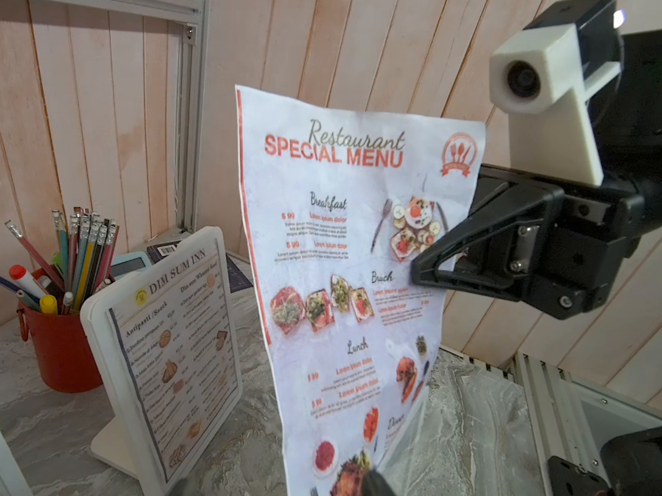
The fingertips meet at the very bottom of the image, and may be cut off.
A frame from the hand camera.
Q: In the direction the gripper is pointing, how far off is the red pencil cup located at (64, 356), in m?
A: 0.255 m
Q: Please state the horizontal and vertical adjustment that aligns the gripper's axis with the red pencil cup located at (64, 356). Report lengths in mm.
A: left by 234 mm / down by 154 mm
